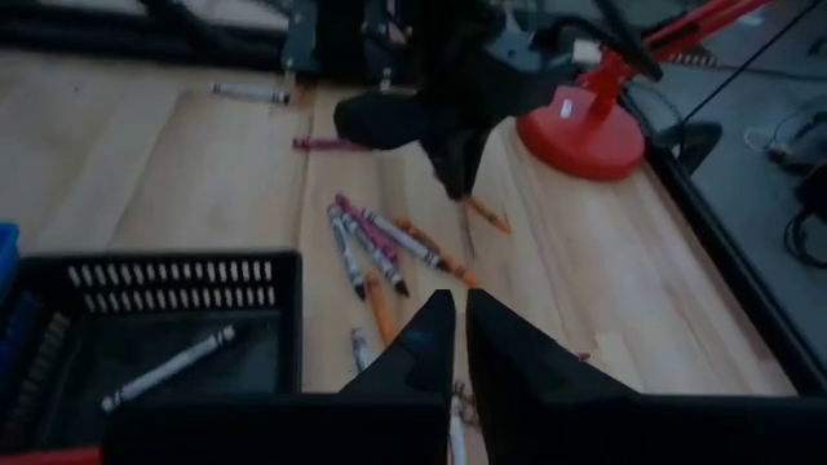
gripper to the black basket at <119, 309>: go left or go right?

Left, judging by the image.

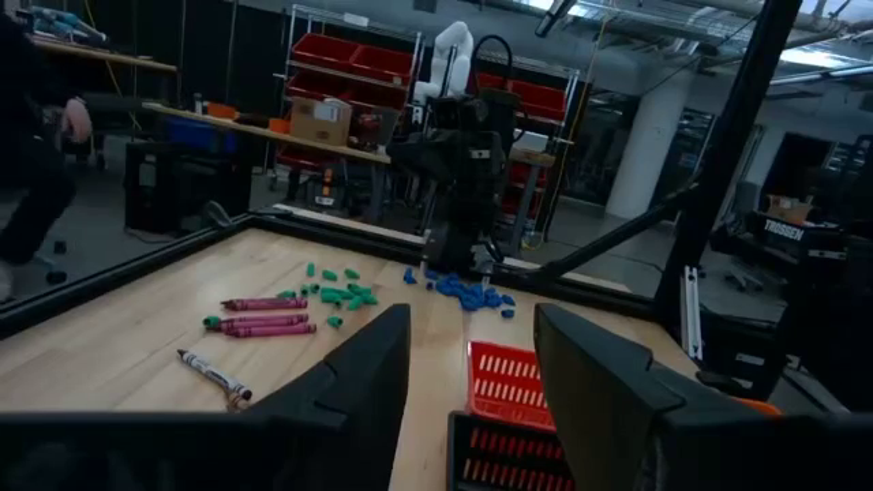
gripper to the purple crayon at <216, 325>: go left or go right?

Left, judging by the image.

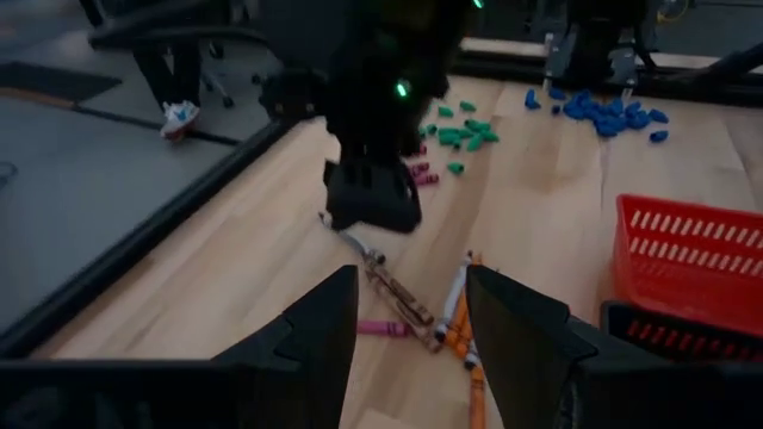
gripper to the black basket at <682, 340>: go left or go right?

Right, judging by the image.

